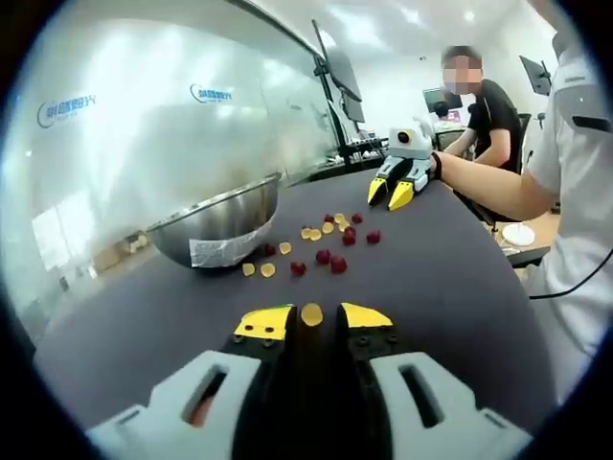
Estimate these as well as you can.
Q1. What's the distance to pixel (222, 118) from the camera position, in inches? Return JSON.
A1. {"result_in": 31.0}

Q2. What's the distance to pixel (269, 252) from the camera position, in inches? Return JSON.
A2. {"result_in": 10.4}

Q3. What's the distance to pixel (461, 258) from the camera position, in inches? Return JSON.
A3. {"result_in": 5.7}

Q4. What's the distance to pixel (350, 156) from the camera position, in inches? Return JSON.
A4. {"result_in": 48.1}

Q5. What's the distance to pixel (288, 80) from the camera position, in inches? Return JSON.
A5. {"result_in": 54.3}

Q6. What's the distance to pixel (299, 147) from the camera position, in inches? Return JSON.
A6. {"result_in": 58.2}

